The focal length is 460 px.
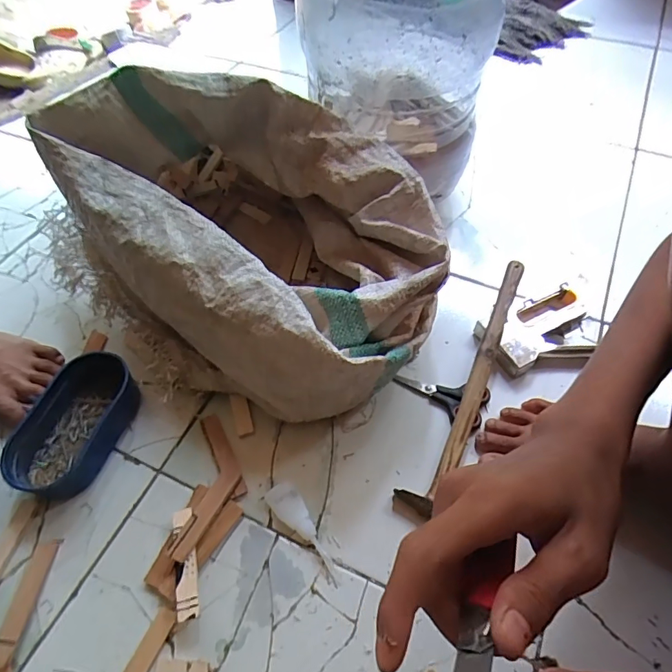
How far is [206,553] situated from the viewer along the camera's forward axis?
1.437ft

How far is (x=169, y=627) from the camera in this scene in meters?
0.408

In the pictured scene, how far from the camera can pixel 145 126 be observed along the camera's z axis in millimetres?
541

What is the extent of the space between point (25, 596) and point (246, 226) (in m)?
0.499

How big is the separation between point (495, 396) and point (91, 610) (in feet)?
1.516

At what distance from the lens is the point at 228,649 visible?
403 mm

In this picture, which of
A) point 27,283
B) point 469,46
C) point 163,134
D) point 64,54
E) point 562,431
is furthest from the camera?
point 64,54

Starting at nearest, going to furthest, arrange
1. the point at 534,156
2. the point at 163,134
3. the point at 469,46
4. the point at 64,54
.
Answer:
1. the point at 469,46
2. the point at 163,134
3. the point at 534,156
4. the point at 64,54

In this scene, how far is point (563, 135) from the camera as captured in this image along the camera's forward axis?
0.912 meters

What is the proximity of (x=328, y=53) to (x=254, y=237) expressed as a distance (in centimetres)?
25.9

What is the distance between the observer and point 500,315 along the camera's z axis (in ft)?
1.787

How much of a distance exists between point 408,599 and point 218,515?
312 millimetres

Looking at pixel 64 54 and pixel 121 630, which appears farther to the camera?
pixel 64 54

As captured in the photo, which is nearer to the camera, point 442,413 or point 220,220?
point 442,413

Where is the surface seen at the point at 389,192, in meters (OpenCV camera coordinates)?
(0.059, -0.157, 0.509)

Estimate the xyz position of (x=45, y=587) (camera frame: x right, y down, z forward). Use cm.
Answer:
(-27.1, 23.5, 43.3)

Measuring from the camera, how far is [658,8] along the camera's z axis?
3.457 ft

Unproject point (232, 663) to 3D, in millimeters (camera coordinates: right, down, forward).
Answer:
(-89, 283, 396)

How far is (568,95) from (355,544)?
923 millimetres

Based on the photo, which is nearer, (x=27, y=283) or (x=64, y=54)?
(x=27, y=283)

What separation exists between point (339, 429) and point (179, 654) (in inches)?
9.89

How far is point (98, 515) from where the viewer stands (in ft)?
1.534

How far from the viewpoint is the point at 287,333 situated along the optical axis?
41.9 centimetres
